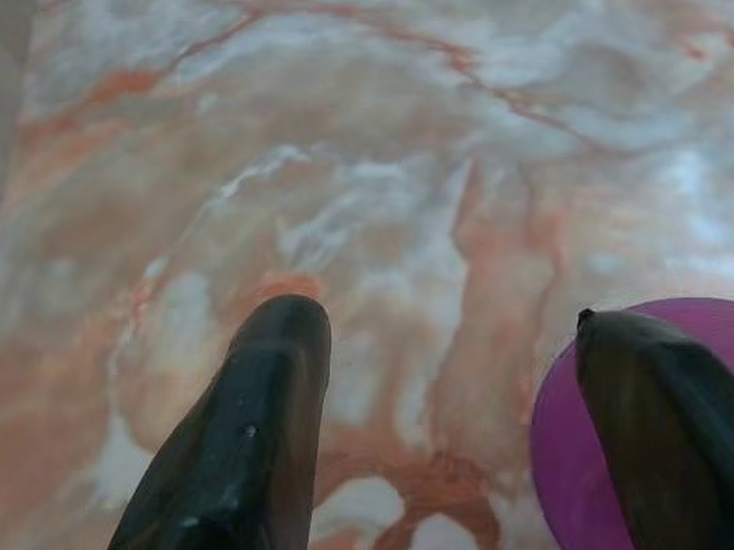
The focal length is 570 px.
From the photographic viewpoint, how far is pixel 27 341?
307mm

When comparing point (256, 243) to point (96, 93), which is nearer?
point (256, 243)

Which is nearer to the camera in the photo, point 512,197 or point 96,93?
point 512,197

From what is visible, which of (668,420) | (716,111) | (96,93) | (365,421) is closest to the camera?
(668,420)

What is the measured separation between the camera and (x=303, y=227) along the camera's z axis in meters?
0.300

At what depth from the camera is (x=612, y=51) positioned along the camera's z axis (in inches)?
12.67

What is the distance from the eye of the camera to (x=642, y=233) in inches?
9.57

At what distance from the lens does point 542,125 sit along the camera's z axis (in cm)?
30.0

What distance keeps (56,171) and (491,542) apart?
36.9cm

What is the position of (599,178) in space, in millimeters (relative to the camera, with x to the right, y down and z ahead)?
(113, -47, 267)

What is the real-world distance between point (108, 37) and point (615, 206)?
1.524 ft

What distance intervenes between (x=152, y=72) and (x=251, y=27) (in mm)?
86

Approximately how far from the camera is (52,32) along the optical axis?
0.548m

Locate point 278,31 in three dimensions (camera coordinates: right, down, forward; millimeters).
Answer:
(-68, -188, 436)

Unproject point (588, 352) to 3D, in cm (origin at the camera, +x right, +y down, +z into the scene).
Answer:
(3.9, 1.4, 9.7)

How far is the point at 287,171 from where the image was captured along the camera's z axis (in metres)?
0.331

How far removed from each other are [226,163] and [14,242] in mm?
143

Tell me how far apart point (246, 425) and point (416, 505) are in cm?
15.5

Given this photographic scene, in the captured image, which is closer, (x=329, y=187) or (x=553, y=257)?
(x=553, y=257)

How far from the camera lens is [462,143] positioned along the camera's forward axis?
30.7 cm

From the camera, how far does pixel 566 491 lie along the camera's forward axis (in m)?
0.114

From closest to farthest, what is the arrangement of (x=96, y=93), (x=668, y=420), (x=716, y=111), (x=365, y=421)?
(x=668, y=420)
(x=365, y=421)
(x=716, y=111)
(x=96, y=93)
